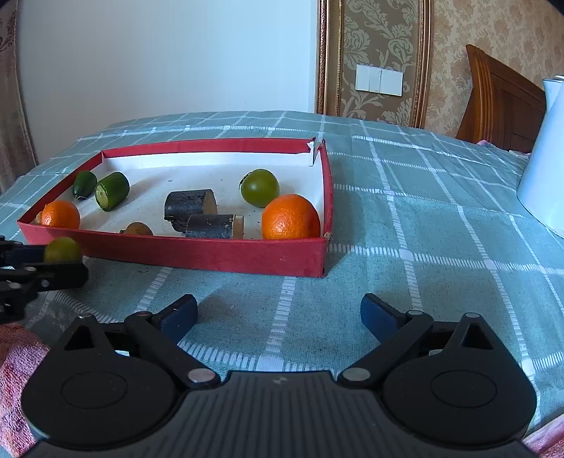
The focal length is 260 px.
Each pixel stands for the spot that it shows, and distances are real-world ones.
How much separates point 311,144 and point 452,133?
0.961 metres

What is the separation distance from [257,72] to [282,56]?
0.330 feet

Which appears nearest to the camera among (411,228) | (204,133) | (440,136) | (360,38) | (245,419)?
(245,419)

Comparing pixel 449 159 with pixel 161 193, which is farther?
pixel 449 159

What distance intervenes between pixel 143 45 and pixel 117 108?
0.836ft

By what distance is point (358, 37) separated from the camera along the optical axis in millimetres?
629

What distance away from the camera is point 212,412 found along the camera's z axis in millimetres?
43

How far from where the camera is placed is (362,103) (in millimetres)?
764

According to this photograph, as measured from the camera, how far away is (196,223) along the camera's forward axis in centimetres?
17.0

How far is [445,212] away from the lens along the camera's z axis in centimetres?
25.0

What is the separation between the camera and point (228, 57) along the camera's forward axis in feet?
2.353

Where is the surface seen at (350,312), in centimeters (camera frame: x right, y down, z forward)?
(4.4, 4.8, 15.5)

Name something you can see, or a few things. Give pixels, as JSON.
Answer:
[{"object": "kettle", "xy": [544, 186]}]

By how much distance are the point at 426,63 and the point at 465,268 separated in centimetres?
87.7

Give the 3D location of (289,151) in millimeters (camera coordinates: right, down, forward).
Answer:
(11, -102, 311)

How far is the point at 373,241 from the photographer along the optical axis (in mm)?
210

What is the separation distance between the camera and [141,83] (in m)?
0.724

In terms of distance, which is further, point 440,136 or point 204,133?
point 440,136
